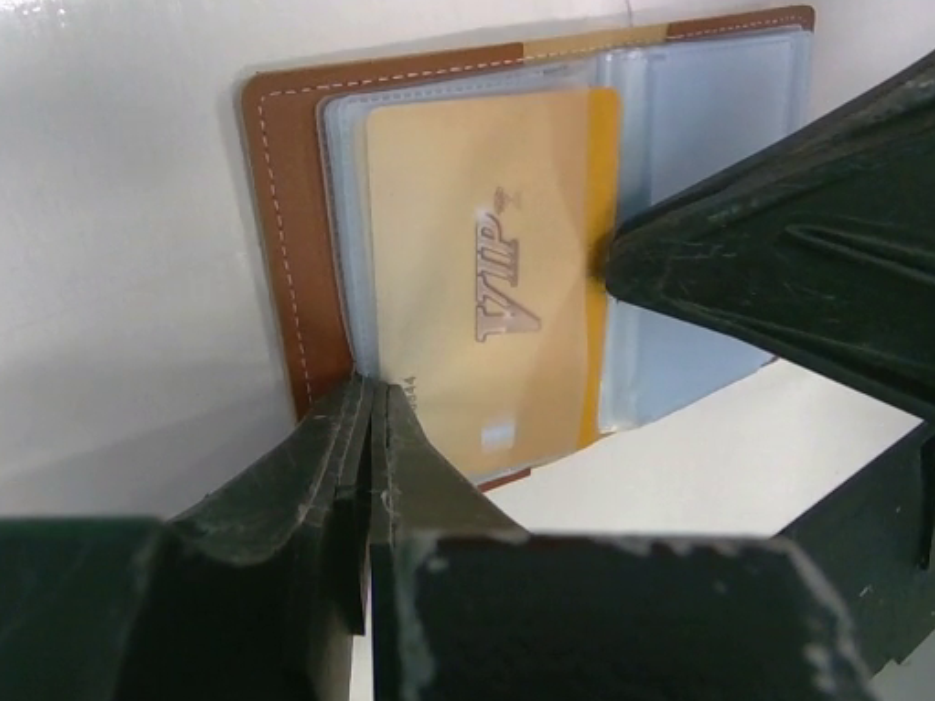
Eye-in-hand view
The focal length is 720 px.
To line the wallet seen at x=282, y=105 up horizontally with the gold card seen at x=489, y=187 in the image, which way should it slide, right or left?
Right.
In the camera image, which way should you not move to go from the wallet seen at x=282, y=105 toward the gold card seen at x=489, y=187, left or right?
Left.
